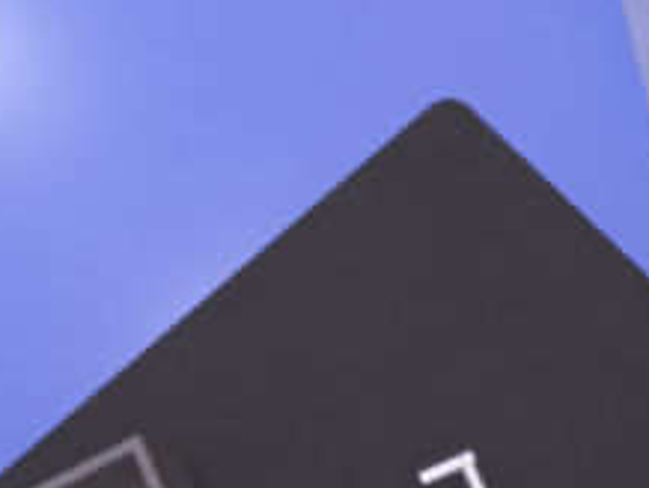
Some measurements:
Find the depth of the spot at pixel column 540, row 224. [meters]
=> 0.350 m
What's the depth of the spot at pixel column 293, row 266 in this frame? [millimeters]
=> 356 mm
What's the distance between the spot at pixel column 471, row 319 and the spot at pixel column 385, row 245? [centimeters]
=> 4.4 cm
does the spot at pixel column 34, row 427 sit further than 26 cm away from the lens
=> yes
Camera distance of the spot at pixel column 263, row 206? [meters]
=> 0.367 m
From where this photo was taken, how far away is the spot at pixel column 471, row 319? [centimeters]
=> 34.1 cm
